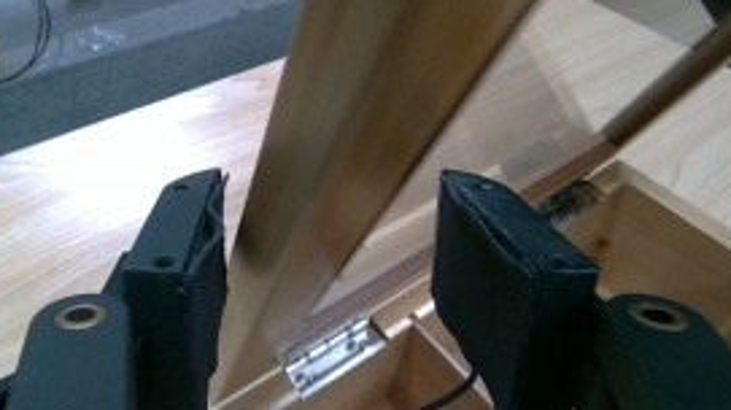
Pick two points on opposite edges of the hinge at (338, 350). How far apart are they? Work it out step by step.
Real span ≈ 3.6 cm
Edge pixels: (292, 381), (373, 328)
Span in pixels = √((373 - 292)² + (381 - 328)²) = 97 px
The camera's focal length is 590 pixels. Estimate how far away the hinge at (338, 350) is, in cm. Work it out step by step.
Distance = focal length · real span / span in pixels = 590 · 3.6 / 97 = 21.9 cm
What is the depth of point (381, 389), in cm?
25.1
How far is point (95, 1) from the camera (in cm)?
187.2
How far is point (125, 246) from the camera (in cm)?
33.7
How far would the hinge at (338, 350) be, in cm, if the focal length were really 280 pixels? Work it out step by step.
Distance = focal length · real span / span in pixels = 280 · 3.6 / 97 = 10.4 cm
